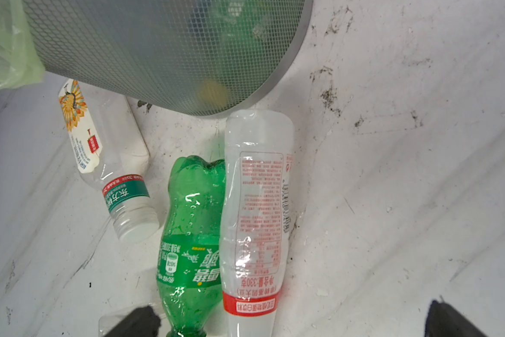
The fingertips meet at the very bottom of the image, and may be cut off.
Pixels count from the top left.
Is the tool tip left of the sunflower label located at column 85, row 139? True or false?
false
Sideways, where's the green bottle compared to the fingertips? Answer in inches.
left by 3.3 in
how far till the fingertips are even with the sunflower label located at column 85, row 139
Answer in inches.
8.8 in
